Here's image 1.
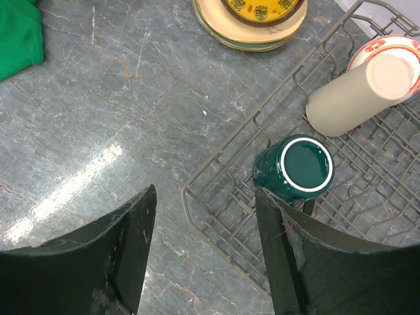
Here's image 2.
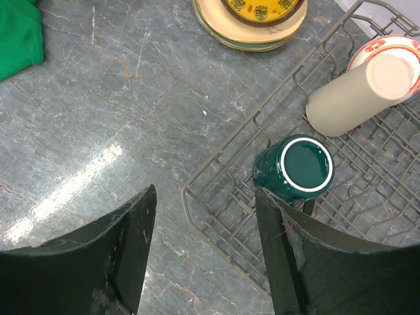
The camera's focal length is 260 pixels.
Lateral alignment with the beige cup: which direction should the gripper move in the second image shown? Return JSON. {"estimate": "right"}
